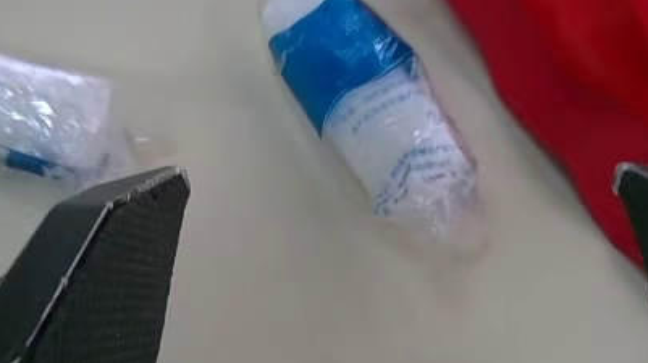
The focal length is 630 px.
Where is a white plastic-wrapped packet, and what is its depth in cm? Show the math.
Pixel: (356, 79)
Edges: (326, 139), (423, 71)
Apparent size = √((423 − 326)² + (139 − 71)²) = 118 px
True size ≈ 3.5 cm
Depth = focal length × true size ÷ apparent size = 630 × 3.5 ÷ 118 = 18.7 cm
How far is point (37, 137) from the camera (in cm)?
17.5
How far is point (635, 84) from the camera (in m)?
0.209
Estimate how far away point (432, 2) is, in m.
0.247
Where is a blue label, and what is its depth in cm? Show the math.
Pixel: (341, 47)
Edges: (291, 90), (379, 16)
Apparent size = √((379 − 291)² + (90 − 16)²) = 115 px
True size ≈ 3.5 cm
Depth = focal length × true size ÷ apparent size = 630 × 3.5 ÷ 115 = 19.2 cm
